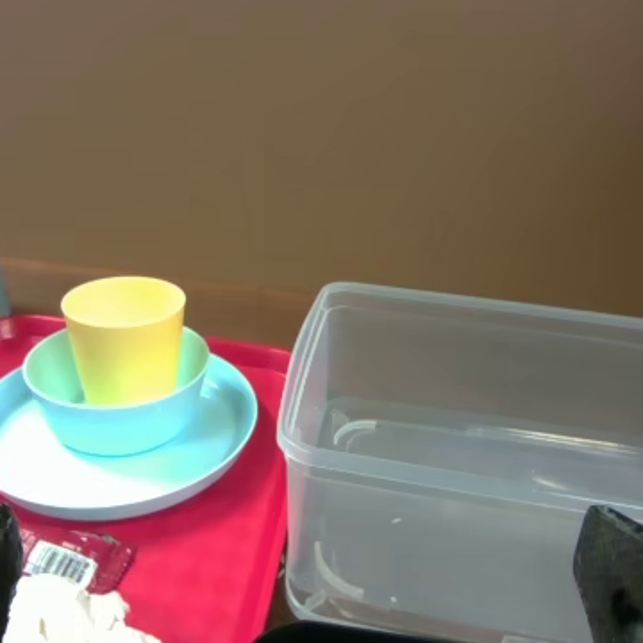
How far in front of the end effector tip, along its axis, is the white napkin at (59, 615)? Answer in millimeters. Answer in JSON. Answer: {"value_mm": 88}
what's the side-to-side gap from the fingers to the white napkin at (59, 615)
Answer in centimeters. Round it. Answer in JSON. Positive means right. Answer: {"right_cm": -10}
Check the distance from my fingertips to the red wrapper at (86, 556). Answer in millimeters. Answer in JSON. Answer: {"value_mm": 242}
